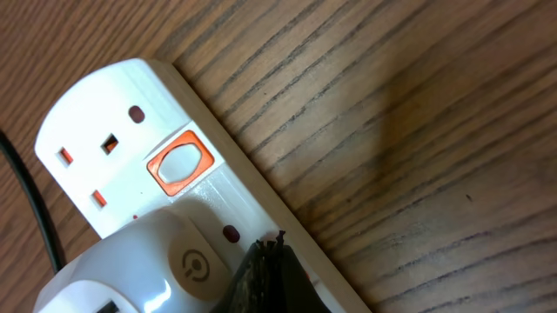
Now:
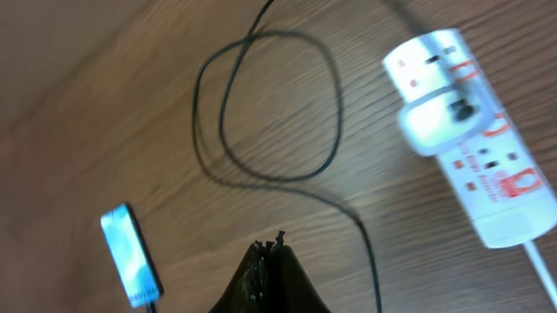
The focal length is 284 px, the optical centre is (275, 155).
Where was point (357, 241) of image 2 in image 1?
out of view
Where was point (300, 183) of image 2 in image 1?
out of view
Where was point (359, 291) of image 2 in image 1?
out of view
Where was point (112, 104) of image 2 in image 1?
out of view
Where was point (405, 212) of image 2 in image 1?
out of view
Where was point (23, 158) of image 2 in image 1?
out of view
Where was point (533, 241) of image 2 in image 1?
out of view
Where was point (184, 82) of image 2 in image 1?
out of view
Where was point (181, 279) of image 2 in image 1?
out of view
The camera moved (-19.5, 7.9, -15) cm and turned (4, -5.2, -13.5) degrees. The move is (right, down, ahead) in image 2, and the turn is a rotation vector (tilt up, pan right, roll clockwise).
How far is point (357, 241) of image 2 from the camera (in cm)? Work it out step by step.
In image 1: out of view, so can't triangulate
Estimated depth: about 32.1 cm
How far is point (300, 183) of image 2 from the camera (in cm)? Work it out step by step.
In image 1: out of view, so can't triangulate
Estimated depth: about 34.4 cm
